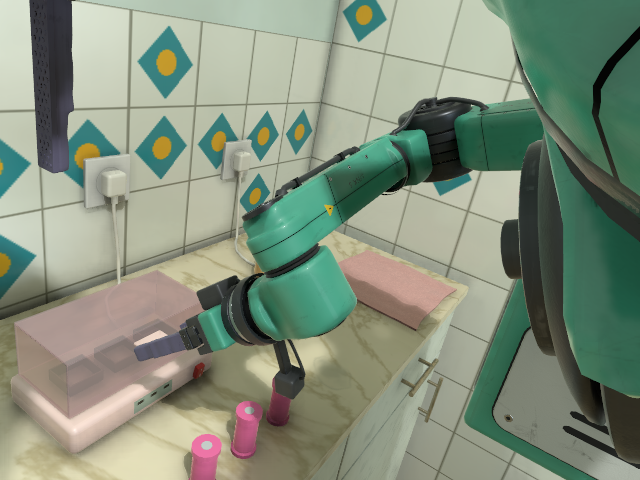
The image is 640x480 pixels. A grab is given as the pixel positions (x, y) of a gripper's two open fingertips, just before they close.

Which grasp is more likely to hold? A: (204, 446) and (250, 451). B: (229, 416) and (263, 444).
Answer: B

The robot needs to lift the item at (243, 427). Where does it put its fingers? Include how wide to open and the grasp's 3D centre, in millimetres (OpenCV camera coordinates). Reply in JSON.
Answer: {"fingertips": [[223, 426], [267, 432]], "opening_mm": 53, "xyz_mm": [-90, 230, 581]}

